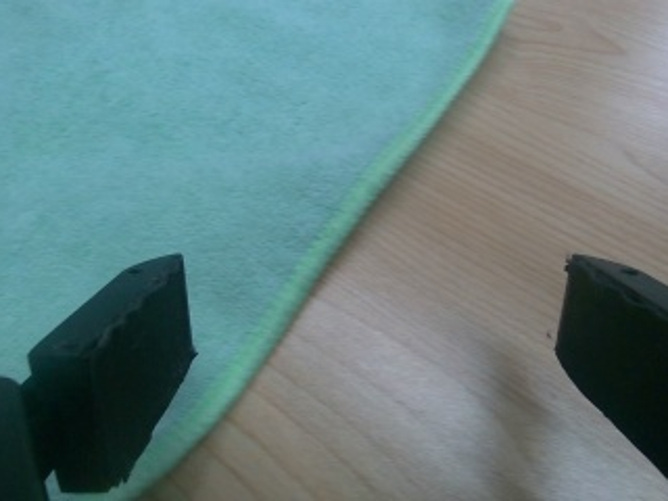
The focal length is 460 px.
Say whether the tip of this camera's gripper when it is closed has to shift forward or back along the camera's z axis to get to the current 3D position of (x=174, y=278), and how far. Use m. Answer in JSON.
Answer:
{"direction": "back", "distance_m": 0.031}

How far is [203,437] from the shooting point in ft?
0.366

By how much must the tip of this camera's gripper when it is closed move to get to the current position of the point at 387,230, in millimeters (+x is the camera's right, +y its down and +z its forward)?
(8, -12, 26)

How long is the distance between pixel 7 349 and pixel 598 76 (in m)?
0.215

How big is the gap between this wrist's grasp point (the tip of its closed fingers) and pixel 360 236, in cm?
2.8

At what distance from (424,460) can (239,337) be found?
0.057 meters

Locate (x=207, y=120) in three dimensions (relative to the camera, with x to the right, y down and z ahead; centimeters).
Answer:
(-4.6, -4.8, 16.5)

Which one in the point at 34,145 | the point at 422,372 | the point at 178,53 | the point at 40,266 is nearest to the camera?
the point at 422,372

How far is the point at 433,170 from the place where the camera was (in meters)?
0.150

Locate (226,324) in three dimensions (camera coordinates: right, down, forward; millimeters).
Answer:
(-30, 21, 126)

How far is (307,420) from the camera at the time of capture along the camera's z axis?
11.2cm

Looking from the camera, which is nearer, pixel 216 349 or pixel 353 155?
pixel 216 349

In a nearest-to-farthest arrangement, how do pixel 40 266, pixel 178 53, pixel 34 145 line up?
pixel 40 266 < pixel 34 145 < pixel 178 53

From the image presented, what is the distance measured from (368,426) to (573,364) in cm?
5.0

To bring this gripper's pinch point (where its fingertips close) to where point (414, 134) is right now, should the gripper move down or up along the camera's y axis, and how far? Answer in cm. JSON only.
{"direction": "up", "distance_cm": 4.7}

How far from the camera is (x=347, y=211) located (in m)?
0.142

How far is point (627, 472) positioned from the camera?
0.340 ft

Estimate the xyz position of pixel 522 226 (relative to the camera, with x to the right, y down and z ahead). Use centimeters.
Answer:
(5.7, -0.7, 13.7)

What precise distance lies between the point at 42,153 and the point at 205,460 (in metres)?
0.124

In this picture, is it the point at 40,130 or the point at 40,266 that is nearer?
the point at 40,266

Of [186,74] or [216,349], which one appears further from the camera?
[186,74]

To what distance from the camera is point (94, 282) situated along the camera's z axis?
0.440 ft

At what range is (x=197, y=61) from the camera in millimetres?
183

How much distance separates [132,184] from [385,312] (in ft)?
0.310

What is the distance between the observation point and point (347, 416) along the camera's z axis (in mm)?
112

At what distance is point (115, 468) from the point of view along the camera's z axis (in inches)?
2.54
